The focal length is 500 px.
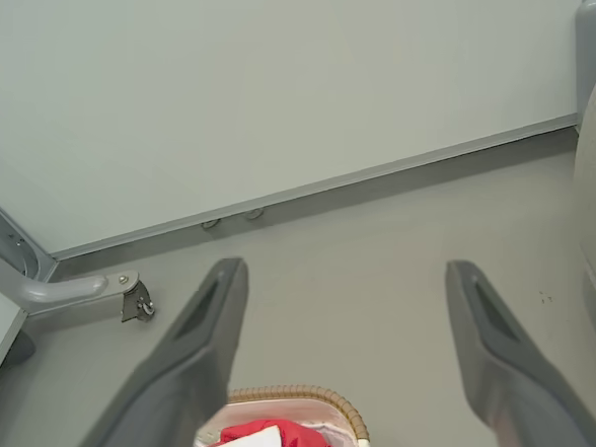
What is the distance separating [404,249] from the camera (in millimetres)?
737

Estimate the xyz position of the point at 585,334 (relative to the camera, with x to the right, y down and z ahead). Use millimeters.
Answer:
(323, 126, 537)

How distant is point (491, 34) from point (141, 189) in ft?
1.907

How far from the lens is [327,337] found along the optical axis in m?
0.675

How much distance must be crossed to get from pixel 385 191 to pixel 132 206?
1.426 feet

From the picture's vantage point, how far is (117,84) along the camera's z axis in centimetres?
71.6

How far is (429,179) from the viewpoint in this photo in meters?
0.831

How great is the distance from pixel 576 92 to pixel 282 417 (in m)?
0.582

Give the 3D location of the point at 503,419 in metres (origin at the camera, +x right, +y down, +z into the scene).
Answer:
(0.032, 0.031, 0.075)

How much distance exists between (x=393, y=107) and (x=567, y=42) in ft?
0.785

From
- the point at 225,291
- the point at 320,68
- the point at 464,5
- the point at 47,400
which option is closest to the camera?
the point at 225,291

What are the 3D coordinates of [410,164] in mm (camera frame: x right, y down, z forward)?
(176, -92, 772)

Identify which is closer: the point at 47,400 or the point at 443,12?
the point at 443,12

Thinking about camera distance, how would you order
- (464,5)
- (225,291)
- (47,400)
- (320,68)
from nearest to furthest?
(225,291) → (464,5) → (320,68) → (47,400)

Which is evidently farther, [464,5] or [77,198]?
[77,198]

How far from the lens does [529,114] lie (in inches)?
27.56

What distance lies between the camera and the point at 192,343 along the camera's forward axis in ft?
0.288

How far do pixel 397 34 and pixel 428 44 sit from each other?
4.2 cm

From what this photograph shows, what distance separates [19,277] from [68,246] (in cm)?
12.4

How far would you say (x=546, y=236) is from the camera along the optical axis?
0.654m

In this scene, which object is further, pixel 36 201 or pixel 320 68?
pixel 36 201

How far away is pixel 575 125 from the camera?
0.713 meters

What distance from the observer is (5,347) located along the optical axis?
80.8 cm
